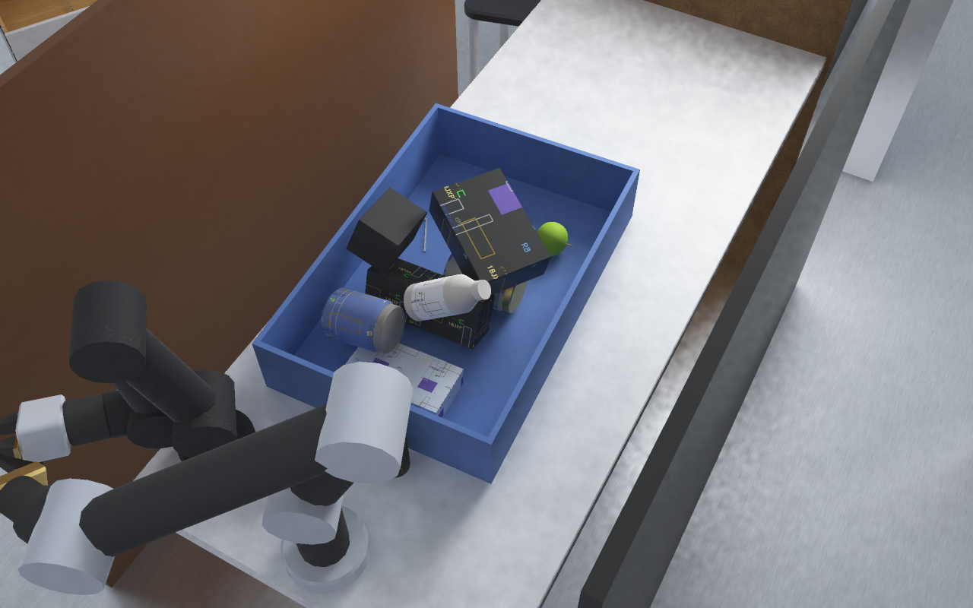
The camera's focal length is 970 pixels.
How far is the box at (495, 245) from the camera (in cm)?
158.4
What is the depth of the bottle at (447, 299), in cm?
145.5
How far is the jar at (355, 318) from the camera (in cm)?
151.4
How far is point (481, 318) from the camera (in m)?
1.55
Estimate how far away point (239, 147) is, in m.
1.89
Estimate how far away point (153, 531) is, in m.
1.08
